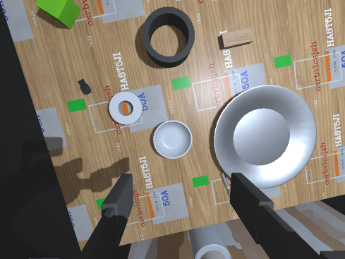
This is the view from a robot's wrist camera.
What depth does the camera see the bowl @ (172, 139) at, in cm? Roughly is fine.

40 centimetres.

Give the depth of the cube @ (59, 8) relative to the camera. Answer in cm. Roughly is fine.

32 centimetres.

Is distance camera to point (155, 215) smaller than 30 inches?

Yes.

